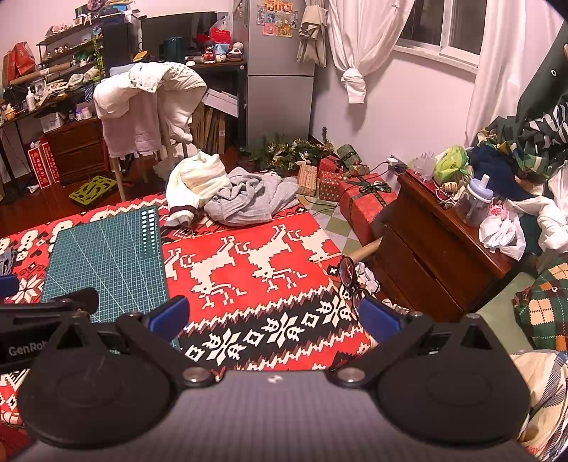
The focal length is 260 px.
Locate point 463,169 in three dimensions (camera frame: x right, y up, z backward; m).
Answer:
(0.662, 0.227, -0.765)

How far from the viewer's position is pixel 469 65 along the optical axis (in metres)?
0.822

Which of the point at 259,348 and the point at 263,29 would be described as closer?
the point at 259,348

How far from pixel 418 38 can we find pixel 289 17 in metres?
0.924

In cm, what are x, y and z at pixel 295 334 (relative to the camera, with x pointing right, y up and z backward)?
(2.8, -18.2, -44.6)

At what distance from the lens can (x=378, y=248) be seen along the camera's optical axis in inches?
46.99

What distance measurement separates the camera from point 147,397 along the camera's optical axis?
1.75 inches

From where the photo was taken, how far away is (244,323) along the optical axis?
45.8 centimetres

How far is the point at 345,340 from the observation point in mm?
440

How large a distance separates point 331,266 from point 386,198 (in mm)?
894

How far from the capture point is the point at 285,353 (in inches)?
16.49

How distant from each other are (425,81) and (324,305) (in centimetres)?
133.9

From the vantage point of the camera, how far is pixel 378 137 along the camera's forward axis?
61.36 inches

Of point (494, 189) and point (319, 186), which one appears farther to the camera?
point (319, 186)

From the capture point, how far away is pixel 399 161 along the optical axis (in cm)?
144.0

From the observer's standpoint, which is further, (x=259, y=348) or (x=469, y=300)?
(x=469, y=300)

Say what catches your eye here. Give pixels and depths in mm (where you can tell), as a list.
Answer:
- red patterned blanket (256, 263): 561 mm
- crumpled grey garment (248, 200): 623 mm
- cream sweater (199, 183): 613 mm
- green cutting mat (106, 259)
- wooden dresser (440, 248): 838 mm

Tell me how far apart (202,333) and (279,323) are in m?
0.141
